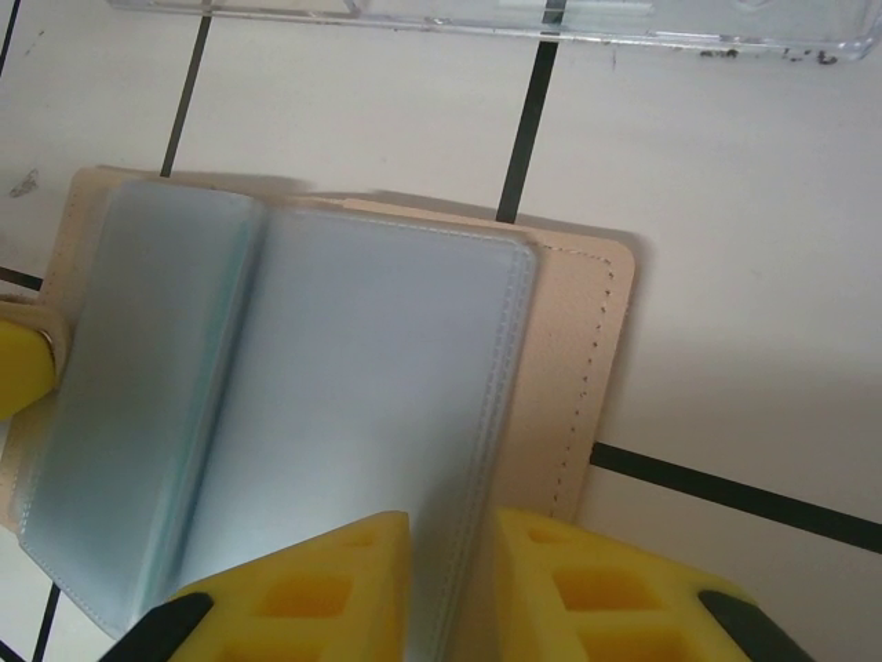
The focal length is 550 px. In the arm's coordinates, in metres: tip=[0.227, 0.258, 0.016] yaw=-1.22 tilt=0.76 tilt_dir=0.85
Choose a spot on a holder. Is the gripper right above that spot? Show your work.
Holder: at (374, 400)
Going straight down, the gripper lands at: (458, 535)
Gap right in the picture ≈ -0.016 m
Gap up in the picture ≈ 0.024 m
Picture right, in the arm's axes = (cos(yaw), sin(yaw)) = (cos(-1.22), sin(-1.22)) = (0.344, -0.939)
Picture up, in the arm's axes = (-sin(yaw), cos(yaw)) = (0.939, 0.344)
Move = gap right × picture right + gap up × picture up = -0.016 × (0.344, -0.939) + 0.024 × (0.939, 0.344) = (0.017, 0.023) m
Target = tip + move = (0.227, 0.258) + (0.017, 0.023) = (0.244, 0.281) m
Distance to move = √(0.017² + 0.023²) = 0.029 m
Lined up (within 0.02 m)? 0.029 ≥ 0.02, so no
